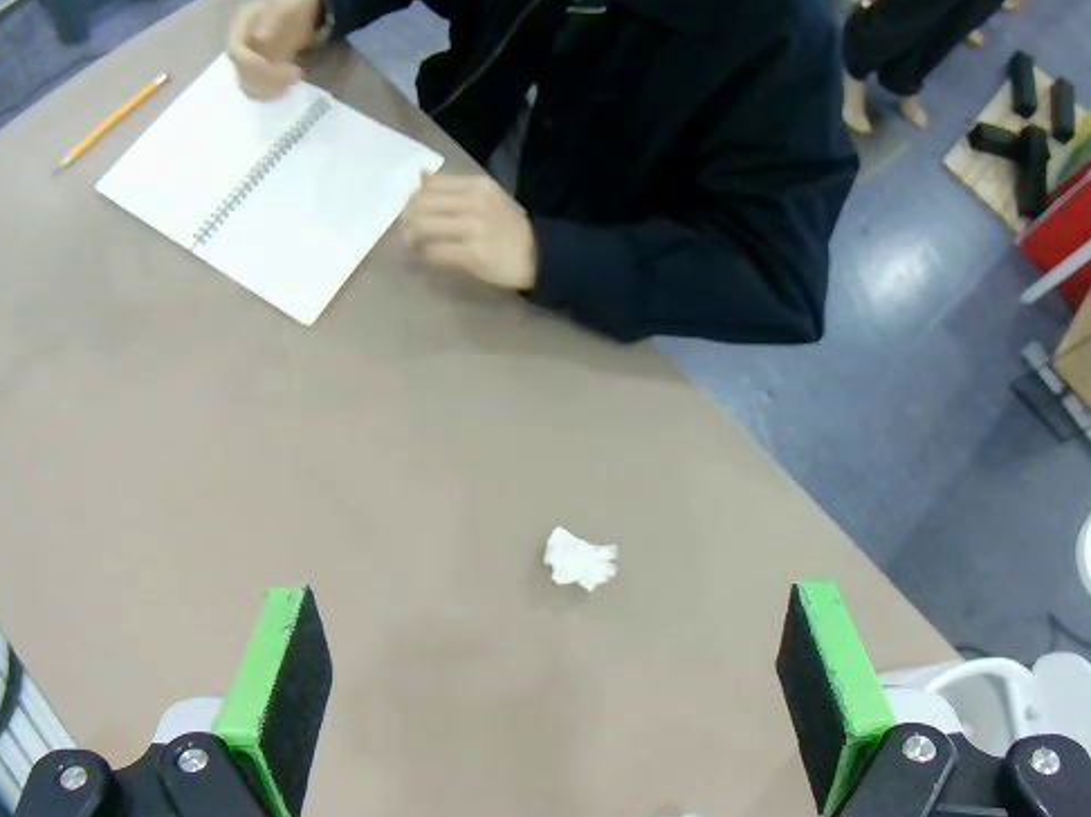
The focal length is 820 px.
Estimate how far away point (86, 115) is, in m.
0.67
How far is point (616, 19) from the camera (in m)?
0.66
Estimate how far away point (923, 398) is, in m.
1.86
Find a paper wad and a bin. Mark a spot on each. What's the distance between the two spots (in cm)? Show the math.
Paper wad: pixel (580, 560), depth ≈ 63.4 cm
Bin: pixel (1029, 694), depth ≈ 53.5 cm
Offset across the image ≈ 35.0 cm
Depth offset = 63.4 - 53.5 = 9.9 cm
Total distance = sqrt(offset across the image^2 + depth offset^2) = sqrt(35.0^2 + 9.9^2) = 36.4 cm
